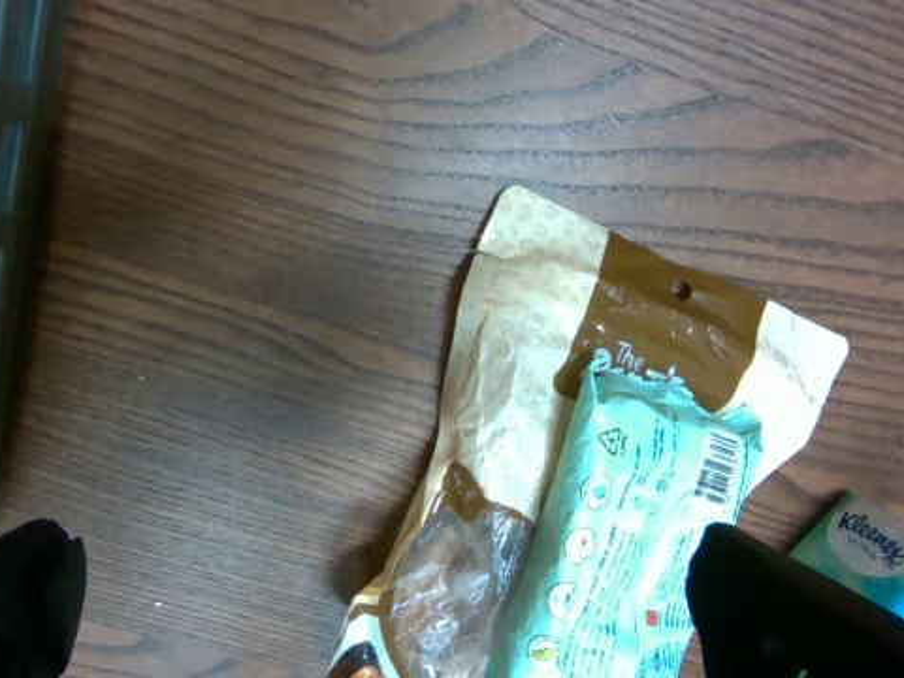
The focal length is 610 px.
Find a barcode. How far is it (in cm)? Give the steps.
Pixel: (722, 462)
Opposite edges: (711, 502), (726, 436)
Apparent size = sqrt((726 - 711)**2 + (502 - 436)**2) = 68 px
Actual size ~ 2.4 cm
Distance = focal length * actual size / apparent size = 610 * 2.4 / 68 = 21.5 cm
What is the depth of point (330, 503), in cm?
25.5
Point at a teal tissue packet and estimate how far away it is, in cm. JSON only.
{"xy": [658, 462], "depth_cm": 20.7}
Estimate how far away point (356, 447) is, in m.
0.25
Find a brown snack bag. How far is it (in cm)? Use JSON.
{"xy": [571, 294], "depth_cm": 21.6}
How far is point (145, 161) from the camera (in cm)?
21.8
